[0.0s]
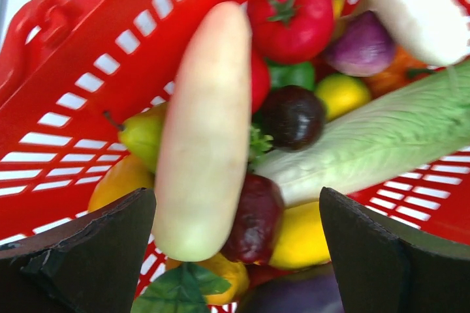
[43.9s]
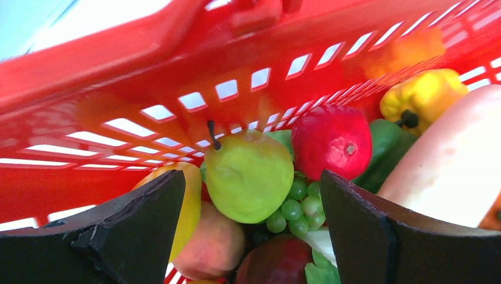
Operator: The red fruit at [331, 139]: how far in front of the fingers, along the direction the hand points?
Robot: 5.5cm.
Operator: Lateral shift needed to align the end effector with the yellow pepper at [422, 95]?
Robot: Right 17.2cm.
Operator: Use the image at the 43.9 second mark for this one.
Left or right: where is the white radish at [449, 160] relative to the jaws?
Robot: Right.
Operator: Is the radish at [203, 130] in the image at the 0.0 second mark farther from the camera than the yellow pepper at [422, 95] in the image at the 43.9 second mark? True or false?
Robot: False.
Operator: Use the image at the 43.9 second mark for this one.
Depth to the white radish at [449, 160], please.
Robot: 19.3cm.
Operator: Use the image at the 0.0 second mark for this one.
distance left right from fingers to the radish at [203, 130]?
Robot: Left 2.3cm.
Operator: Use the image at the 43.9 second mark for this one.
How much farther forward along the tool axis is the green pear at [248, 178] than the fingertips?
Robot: 1.1cm.
